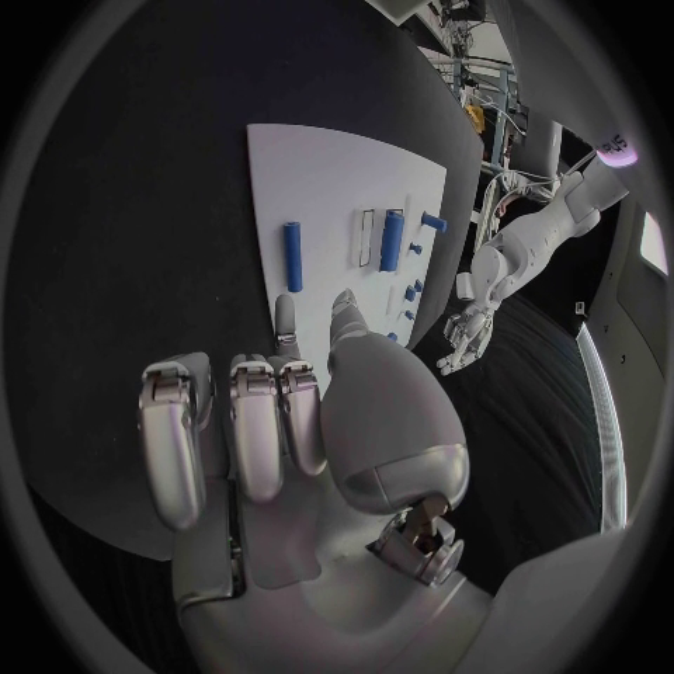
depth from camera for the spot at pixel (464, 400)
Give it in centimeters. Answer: 83.1 cm
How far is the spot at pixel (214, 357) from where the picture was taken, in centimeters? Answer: 15.5 cm
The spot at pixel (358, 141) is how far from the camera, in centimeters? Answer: 15.4 cm
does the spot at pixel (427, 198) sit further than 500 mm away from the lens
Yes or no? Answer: No
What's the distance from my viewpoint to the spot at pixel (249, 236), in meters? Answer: 0.136 m
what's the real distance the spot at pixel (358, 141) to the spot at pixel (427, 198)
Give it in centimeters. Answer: 18.9 cm
